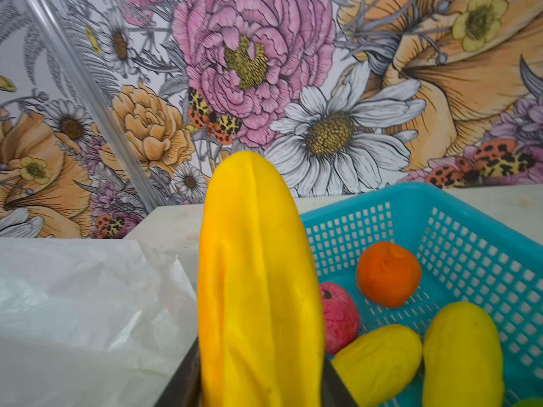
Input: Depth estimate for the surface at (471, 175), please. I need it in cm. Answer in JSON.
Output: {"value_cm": 47.3}
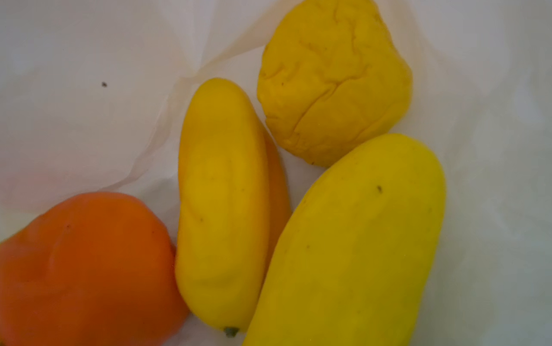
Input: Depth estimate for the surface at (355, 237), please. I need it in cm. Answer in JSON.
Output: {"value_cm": 8.3}
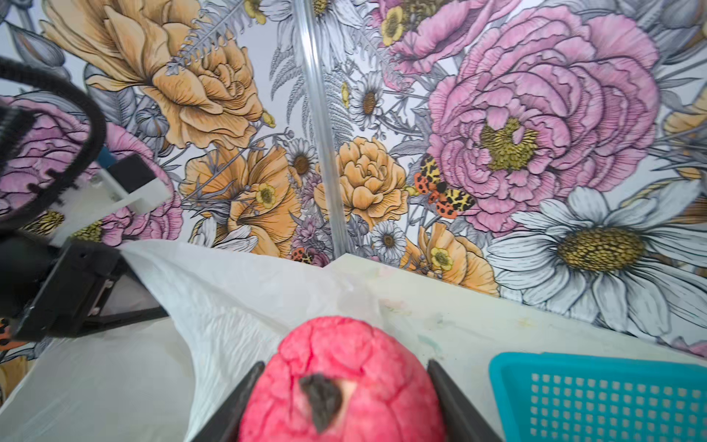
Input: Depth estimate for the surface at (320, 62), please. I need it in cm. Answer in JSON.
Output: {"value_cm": 69.8}
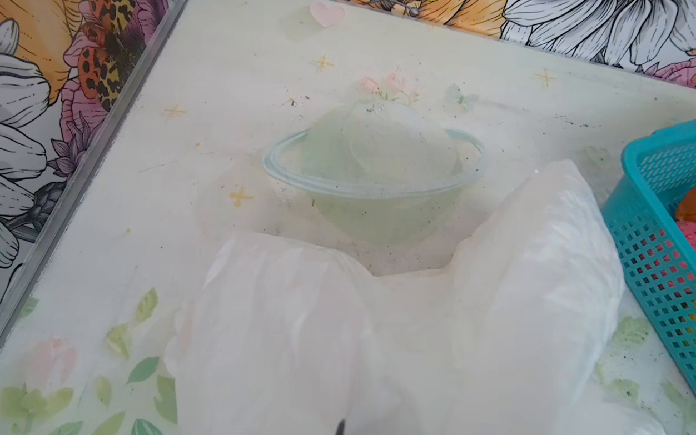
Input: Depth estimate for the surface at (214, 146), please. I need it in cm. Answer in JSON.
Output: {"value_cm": 44.0}
